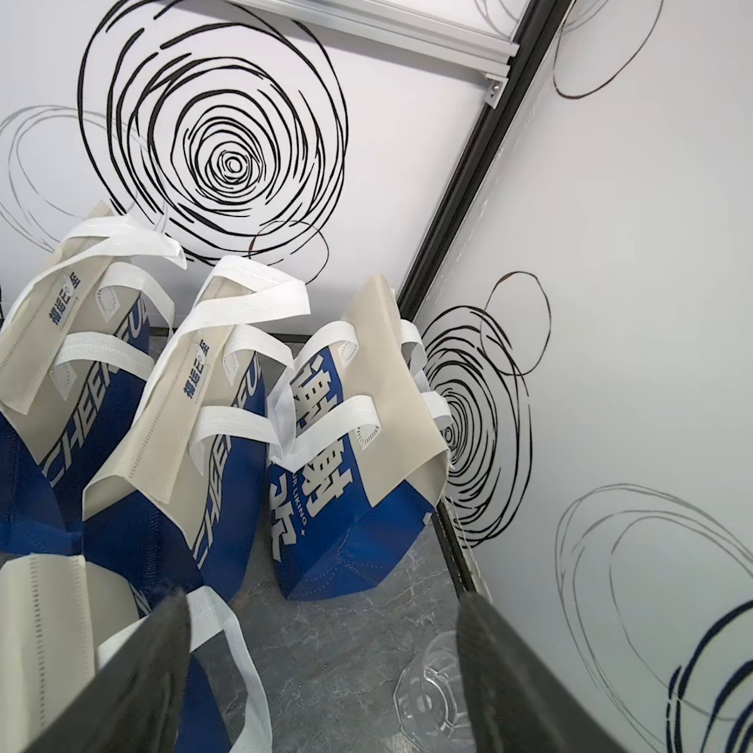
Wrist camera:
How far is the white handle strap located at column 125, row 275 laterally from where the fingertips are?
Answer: Left by 0.17 m.
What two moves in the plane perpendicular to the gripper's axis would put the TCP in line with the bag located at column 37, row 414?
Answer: Left by 0.19 m and down by 0.06 m.
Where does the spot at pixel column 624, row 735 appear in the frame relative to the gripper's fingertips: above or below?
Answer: Below.
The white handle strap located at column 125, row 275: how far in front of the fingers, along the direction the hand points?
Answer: 0.29 m.
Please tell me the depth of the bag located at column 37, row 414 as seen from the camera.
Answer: 0.28 m.
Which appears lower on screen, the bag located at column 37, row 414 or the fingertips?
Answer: The fingertips.
